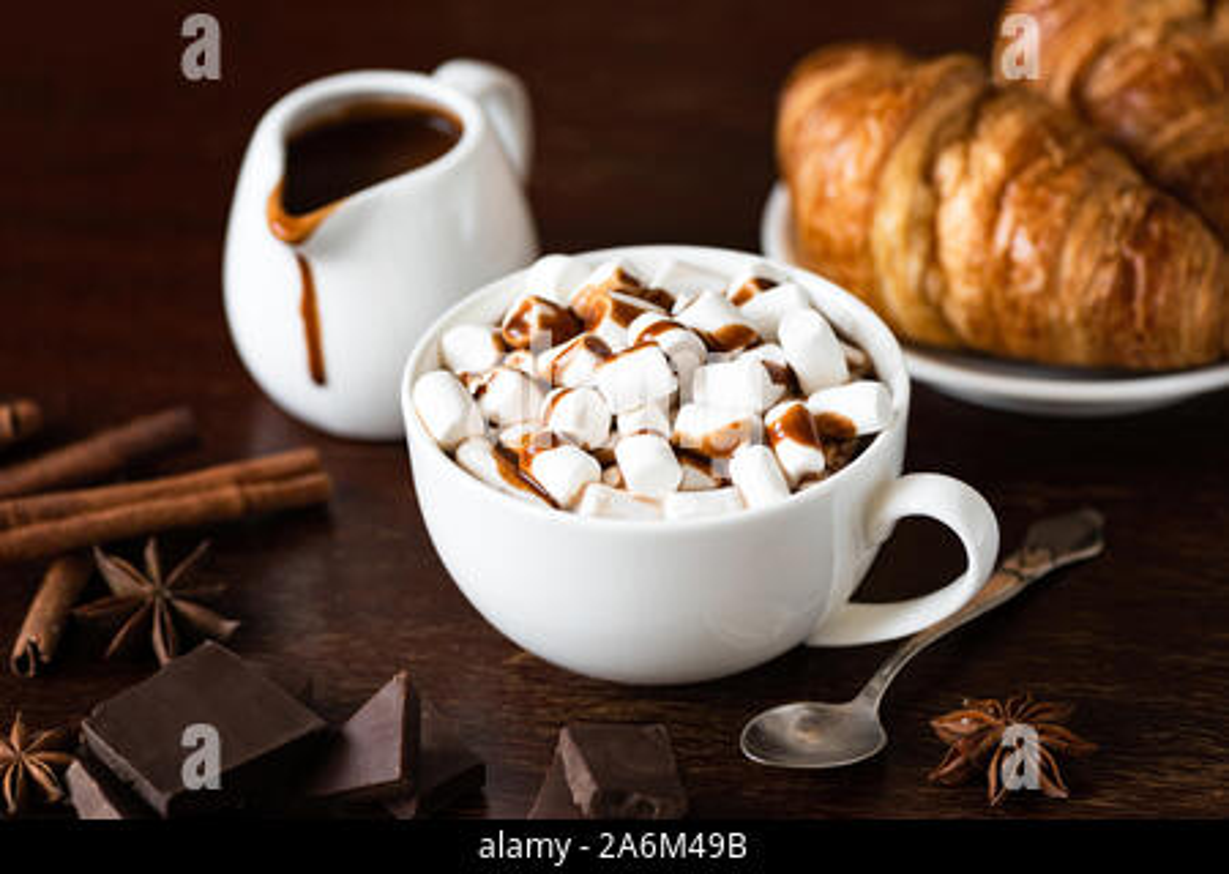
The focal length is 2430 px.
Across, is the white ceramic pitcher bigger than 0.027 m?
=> Yes
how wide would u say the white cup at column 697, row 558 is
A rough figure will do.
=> 0.11 m
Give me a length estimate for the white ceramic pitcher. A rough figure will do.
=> 0.10 m
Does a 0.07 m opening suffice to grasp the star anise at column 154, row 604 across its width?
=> Yes
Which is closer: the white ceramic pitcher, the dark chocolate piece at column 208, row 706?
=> The dark chocolate piece
